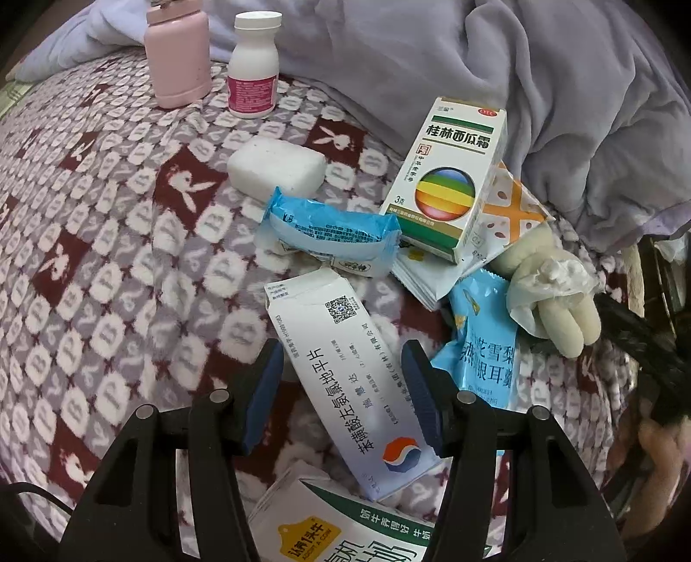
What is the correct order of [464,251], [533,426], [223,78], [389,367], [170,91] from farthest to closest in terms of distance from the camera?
[223,78], [170,91], [464,251], [389,367], [533,426]

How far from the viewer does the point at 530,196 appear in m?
0.138

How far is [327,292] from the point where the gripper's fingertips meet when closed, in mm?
31

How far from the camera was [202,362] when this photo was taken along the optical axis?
0.122 m

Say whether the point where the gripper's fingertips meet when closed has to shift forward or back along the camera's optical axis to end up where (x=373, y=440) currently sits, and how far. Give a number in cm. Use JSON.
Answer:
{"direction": "back", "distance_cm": 2.7}

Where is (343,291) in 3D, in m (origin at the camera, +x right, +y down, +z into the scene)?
(0.001, 0.005, 0.135)

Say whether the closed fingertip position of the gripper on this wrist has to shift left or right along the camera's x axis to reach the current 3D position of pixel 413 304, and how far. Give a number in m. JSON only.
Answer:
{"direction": "right", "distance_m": 0.045}

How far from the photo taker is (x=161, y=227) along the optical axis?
0.442 feet

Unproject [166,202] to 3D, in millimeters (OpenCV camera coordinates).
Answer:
(-116, -53, 144)

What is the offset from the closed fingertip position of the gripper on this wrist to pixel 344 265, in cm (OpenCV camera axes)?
(0.2, -4.4, 1.6)

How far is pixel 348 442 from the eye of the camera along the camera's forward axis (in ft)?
0.335

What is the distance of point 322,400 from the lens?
110 mm

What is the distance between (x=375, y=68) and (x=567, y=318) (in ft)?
0.739

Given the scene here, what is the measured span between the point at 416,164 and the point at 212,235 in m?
0.134

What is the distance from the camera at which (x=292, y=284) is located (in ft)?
0.450

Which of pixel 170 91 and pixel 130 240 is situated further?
pixel 170 91

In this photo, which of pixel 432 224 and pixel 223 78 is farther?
pixel 223 78

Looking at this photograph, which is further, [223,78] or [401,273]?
[223,78]

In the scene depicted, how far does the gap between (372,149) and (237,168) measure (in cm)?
12.2

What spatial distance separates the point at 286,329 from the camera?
12.4 cm

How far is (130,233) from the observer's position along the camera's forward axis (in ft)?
0.457

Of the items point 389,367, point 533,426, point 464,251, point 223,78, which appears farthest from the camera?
point 223,78

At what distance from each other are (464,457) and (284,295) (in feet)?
0.350

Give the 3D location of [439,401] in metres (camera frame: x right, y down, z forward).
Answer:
(0.031, 0.038, 0.075)

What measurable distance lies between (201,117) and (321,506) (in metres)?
0.302

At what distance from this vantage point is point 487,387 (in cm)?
13.4

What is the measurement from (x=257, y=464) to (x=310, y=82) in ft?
1.164
